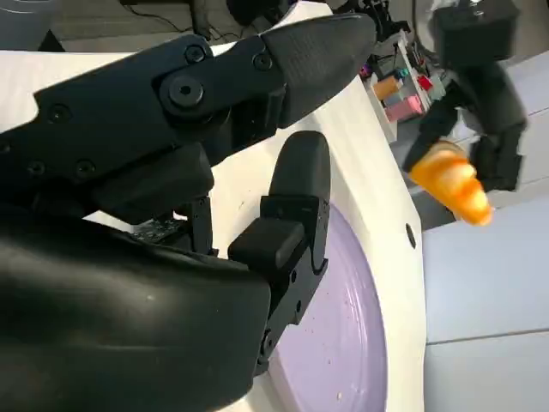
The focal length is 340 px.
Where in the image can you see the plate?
[343, 336]

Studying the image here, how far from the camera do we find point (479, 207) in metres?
0.320

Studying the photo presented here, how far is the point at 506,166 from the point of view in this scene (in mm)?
322

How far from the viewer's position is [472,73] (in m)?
0.296

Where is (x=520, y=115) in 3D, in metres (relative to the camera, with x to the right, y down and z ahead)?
(0.222, -0.085, 0.301)

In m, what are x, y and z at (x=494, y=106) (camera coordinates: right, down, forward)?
(0.198, -0.093, 0.300)

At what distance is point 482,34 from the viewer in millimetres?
263

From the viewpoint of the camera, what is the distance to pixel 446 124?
33.6 centimetres

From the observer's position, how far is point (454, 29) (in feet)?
0.867

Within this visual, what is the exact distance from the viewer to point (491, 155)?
1.062 ft

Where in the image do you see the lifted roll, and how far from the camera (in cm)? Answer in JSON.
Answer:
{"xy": [448, 180], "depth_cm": 32.5}

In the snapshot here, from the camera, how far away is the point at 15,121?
5.26 inches
